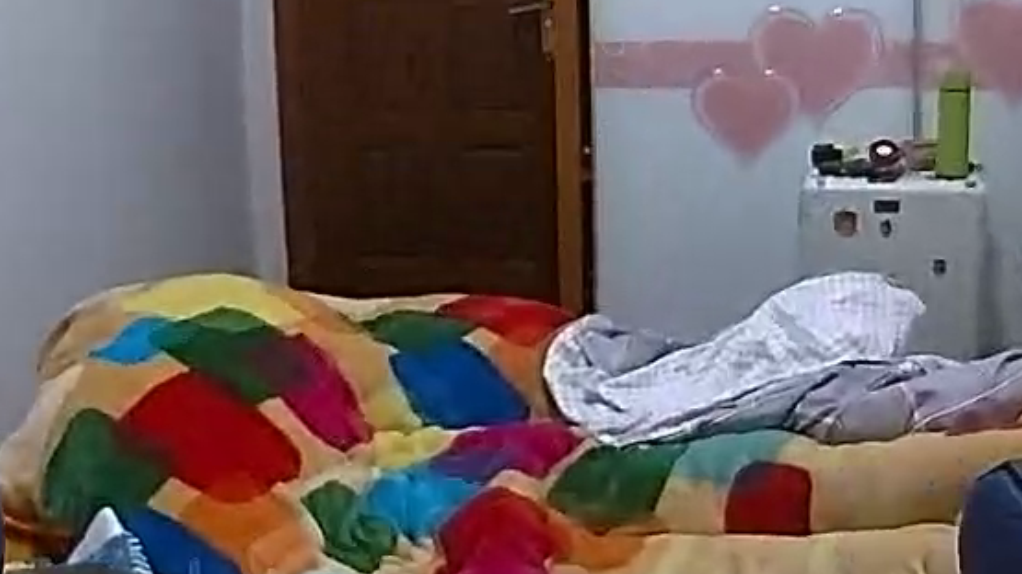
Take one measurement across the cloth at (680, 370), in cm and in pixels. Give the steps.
Real size ≈ 42.6 cm
Edges: (549, 394), (908, 331)
Size in pixels = sqrt((908 - 549)^2 + (394 - 331)^2) = 364 px
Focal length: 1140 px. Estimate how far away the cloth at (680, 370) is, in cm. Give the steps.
Distance = focal length * real size / size in pixels = 1140 * 42.6 / 364 = 133.4 cm
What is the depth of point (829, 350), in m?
1.169
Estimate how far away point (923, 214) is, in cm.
195.6
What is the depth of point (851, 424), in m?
1.014
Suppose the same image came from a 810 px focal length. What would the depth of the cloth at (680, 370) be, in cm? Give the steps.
Distance = focal length * real size / size in pixels = 810 * 42.6 / 364 = 94.8 cm
